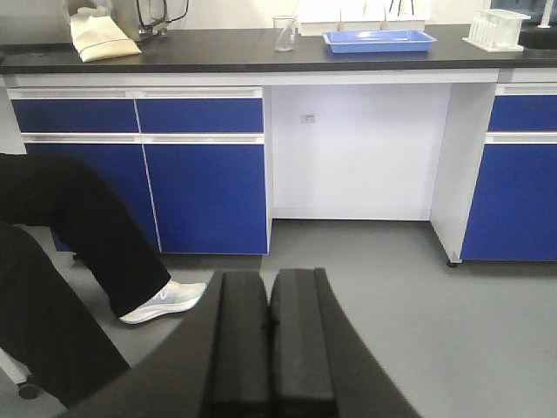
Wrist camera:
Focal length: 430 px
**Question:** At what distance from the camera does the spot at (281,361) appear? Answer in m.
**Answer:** approx. 0.078 m

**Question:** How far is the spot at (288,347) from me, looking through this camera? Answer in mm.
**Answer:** approx. 82 mm

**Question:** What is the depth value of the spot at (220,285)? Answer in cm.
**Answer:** approx. 10.5 cm

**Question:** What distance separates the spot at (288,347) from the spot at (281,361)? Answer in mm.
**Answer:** approx. 4 mm

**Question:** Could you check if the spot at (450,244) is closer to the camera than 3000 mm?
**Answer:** yes

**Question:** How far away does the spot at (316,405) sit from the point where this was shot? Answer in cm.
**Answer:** approx. 6.9 cm

